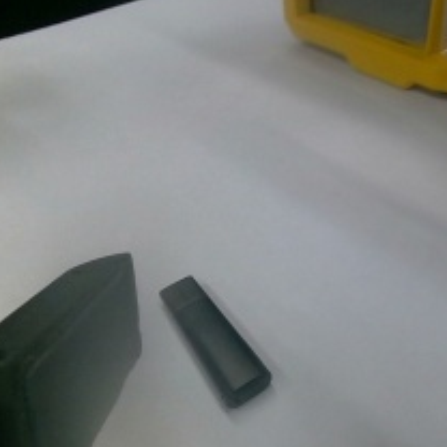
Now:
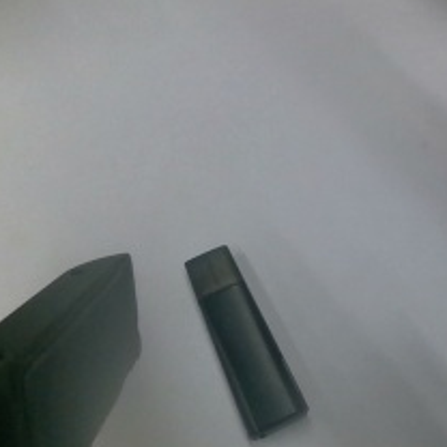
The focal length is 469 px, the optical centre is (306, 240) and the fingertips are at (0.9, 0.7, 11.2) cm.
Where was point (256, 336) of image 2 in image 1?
[223, 330]
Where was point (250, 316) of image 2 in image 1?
[215, 319]
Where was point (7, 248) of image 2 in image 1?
[3, 309]
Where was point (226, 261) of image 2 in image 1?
[192, 285]
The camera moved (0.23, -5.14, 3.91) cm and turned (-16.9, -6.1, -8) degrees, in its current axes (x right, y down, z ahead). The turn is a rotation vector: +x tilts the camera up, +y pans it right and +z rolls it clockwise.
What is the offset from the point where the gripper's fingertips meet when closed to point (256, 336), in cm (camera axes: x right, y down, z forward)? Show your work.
Match in image 1: (223, 330)
Lens distortion: small
Corrected for the turn = (223, 330) rotated by (16.9, 6.1, 8) degrees = (273, 182)
Parallax in y = 182 - 336 = -154 px
Pixels from centre = 182 - 240 = -58 px
Depth = (focal length · move down - pixels from centre · move ahead) / parallax = (469 · (-5.14) - (-58) · 3.91) / (-154) = (-2410.66 - (-226.78)) / (-154) = -2183.88 / (-154) = 14.2 cm
Right of the camera = (x - centre x) · depth / focal length = (256 - 306) · 14.2 / 469 = -1.5 cm
Down from the camera = (y - centre y) · depth / focal length = (336 - 240) · 14.2 / 469 = 2.9 cm
Offset = (right, down, depth) - fingertips = (-1.5, 2.9, 14.2) - (0.9, 0.7, 11.2) = (-2.4, 2.2, 3.0) cm
Would the fingertips close on that exact spot? no
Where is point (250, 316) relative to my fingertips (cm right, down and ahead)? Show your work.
Match in image 1: (215, 319)
Lens distortion: small
Corrected for the turn = (215, 319) rotated by (16.9, 6.1, 8) degrees = (266, 170)
Parallax in y = 170 - 316 = -146 px
Pixels from centre = 170 - 240 = -70 px
Depth = (focal length · move down - pixels from centre · move ahead) / parallax = (469 · (-5.14) - (-70) · 3.91) / (-146) = (-2410.66 - (-273.7)) / (-146) = -2136.96 / (-146) = 14.6 cm
Right of the camera = (x - centre x) · depth / focal length = (250 - 306) · 14.6 / 469 = -1.7 cm
Down from the camera = (y - centre y) · depth / focal length = (316 - 240) · 14.6 / 469 = 2.4 cm
Offset = (right, down, depth) - fingertips = (-1.7, 2.4, 14.6) - (0.9, 0.7, 11.2) = (-2.6, 1.7, 3.4) cm
Would the fingertips close on that exact spot? no
